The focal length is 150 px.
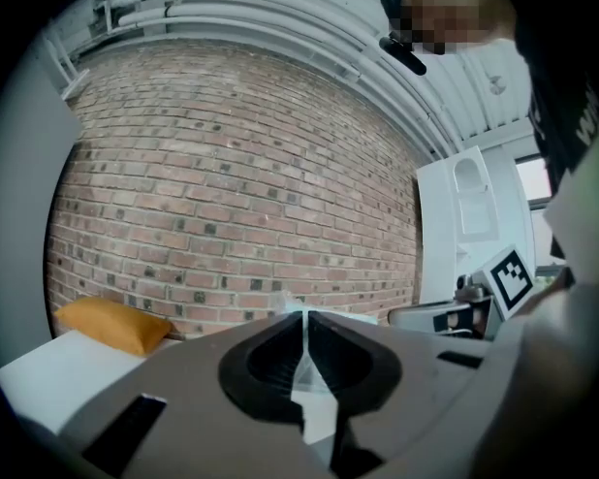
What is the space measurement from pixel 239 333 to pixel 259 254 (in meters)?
0.46

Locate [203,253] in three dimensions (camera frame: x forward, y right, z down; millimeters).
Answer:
(444, -326, 47)

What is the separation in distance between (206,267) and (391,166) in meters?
1.29

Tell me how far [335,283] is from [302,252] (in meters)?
0.22

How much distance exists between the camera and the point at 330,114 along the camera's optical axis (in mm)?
736

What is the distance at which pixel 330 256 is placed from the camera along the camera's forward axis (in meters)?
0.64

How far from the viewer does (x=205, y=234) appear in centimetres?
45.3

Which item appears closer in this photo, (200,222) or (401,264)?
(200,222)

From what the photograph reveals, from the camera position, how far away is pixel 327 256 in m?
0.64

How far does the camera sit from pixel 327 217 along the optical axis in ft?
2.14

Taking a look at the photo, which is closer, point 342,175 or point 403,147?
point 342,175

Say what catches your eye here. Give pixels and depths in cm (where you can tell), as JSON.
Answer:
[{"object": "package", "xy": [289, 306]}, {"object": "brick wall", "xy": [231, 186], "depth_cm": 49.6}]

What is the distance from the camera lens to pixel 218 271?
0.46m

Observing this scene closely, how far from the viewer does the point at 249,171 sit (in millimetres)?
526

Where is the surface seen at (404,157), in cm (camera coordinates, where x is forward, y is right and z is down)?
(107.0, 95.9, -75.4)

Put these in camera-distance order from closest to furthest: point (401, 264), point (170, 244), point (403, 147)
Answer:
point (170, 244) → point (401, 264) → point (403, 147)

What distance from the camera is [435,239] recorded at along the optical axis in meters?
0.84

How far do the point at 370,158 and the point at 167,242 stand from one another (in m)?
1.15
